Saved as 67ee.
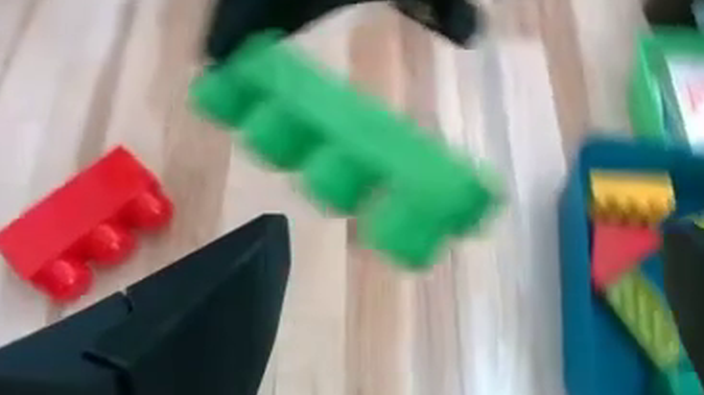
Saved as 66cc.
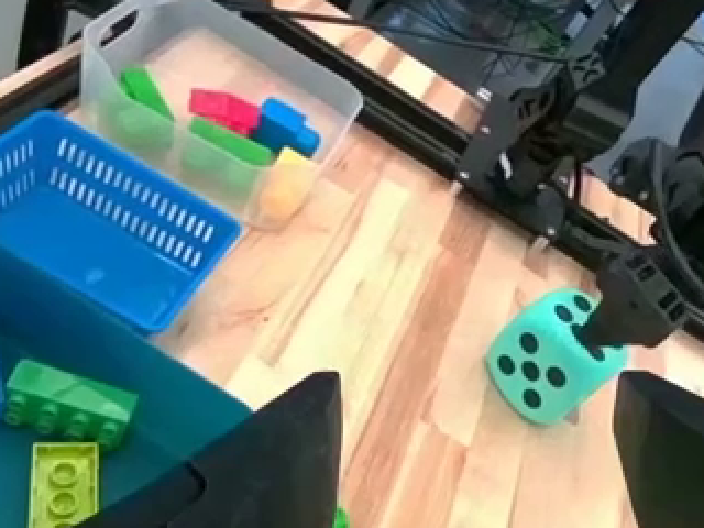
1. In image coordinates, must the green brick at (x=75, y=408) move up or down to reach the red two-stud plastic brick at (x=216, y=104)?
up
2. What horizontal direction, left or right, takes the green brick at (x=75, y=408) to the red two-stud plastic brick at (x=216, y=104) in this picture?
right
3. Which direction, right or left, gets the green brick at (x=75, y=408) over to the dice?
right
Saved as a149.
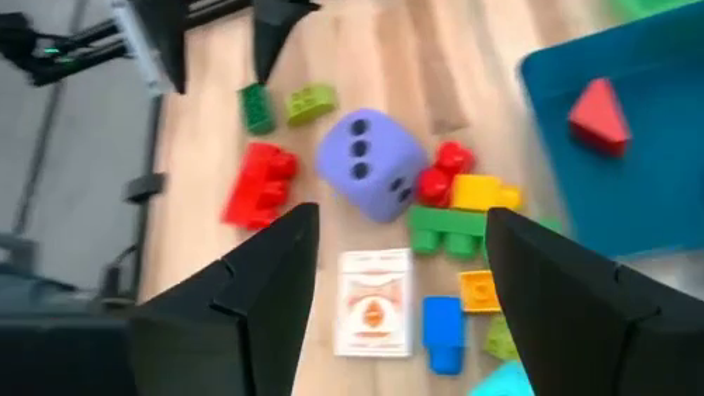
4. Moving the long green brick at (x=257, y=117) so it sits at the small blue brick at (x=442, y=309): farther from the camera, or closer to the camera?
closer
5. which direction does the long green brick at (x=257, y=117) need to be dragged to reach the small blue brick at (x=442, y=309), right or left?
right
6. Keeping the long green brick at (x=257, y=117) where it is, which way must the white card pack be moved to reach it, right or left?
left
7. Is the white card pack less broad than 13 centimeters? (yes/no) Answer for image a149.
yes
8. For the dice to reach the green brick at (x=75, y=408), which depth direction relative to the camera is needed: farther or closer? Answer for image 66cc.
closer
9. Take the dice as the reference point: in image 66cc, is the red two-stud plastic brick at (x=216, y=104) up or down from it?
up
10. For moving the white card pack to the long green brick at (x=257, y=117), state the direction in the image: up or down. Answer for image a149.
up
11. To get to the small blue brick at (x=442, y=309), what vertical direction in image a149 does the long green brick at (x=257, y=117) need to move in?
down
